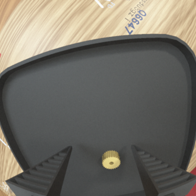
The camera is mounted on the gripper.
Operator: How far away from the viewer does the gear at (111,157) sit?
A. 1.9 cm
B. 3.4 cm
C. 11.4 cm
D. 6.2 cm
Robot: C. 11.4 cm
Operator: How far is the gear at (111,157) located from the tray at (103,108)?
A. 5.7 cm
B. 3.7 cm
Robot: A. 5.7 cm
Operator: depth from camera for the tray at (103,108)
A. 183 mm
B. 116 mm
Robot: B. 116 mm
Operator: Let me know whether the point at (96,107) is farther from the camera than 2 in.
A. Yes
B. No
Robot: A. Yes
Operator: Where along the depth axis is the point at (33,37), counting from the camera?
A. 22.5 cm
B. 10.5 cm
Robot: B. 10.5 cm
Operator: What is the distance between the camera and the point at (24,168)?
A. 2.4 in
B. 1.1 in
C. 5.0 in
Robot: C. 5.0 in
